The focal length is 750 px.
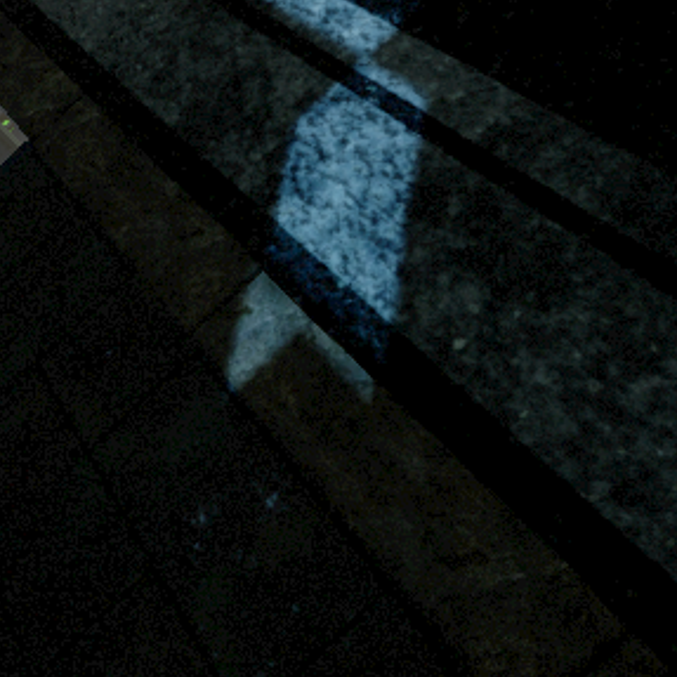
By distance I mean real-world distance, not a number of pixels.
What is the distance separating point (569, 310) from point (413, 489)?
21.6 inches

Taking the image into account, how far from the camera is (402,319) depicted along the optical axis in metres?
1.97

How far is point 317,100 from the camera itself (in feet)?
7.85

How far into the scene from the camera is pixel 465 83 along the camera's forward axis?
7.28 ft

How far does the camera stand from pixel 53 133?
2.76 meters

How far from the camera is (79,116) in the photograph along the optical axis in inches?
108

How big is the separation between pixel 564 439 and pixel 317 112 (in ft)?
4.18

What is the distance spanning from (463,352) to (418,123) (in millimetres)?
740

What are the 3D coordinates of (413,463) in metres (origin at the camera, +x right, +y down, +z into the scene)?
(0.16, 0.28, 1.73)

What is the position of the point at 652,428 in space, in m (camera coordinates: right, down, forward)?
(0.64, 0.18, 1.63)

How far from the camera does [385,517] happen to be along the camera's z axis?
1.69 meters

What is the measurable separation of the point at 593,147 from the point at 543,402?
0.69 meters

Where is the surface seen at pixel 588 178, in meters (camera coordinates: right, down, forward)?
(0.61, -0.40, 1.95)

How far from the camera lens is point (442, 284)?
195 cm

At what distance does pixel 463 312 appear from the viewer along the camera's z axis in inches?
74.9

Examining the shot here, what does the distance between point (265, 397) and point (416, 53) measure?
1.18 m

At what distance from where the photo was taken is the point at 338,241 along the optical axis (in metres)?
2.14
